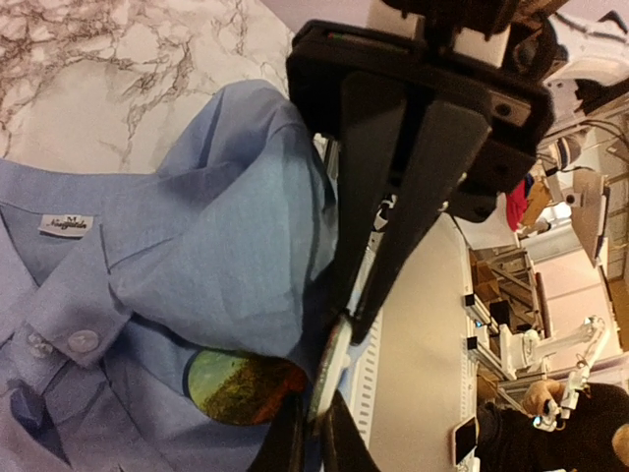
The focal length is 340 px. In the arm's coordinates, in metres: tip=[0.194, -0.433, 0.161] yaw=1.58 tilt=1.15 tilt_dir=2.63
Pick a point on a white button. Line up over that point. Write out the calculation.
White button: pixel (84, 341)
Where the gripper would land: (142, 384)
Offset right in the picture ~ -0.052 m
Offset up in the picture ~ 0.015 m
Picture right, in the arm's axes = (cos(yaw), sin(yaw)) = (cos(1.58), sin(1.58)) = (-0.009, 1.000)
Picture up, in the arm's axes = (-sin(yaw), cos(yaw)) = (-1.000, -0.009)
Move = offset right * picture right + offset up * picture up = -0.052 * (-0.009, 1.000) + 0.015 * (-1.000, -0.009) = (-0.015, -0.052) m
New position = tip + move = (0.194, -0.433) + (-0.015, -0.052) = (0.179, -0.485) m
Length of the move = sqrt((-0.015)**2 + (-0.052)**2) = 0.054 m
Lined up already (within 0.02 m)? 0.054 >= 0.02, so no
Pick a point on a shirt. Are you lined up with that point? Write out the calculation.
Shirt: pixel (208, 251)
Where the gripper would land: (142, 384)
Offset right in the picture ~ -0.033 m (measured in the arm's xy plane; from this camera angle, the point appears right of the landing spot)
Offset up in the picture ~ 0.044 m
Picture right, in the arm's axes = (cos(yaw), sin(yaw)) = (cos(1.58), sin(1.58)) = (-0.009, 1.000)
Picture up, in the arm's axes = (-sin(yaw), cos(yaw)) = (-1.000, -0.009)
Move = offset right * picture right + offset up * picture up = -0.033 * (-0.009, 1.000) + 0.044 * (-1.000, -0.009) = (-0.044, -0.033) m
New position = tip + move = (0.194, -0.433) + (-0.044, -0.033) = (0.150, -0.466) m
Length of the move = sqrt((-0.044)**2 + (-0.033)**2) = 0.055 m
Lined up (within 0.02 m)? 0.055 >= 0.02, so no
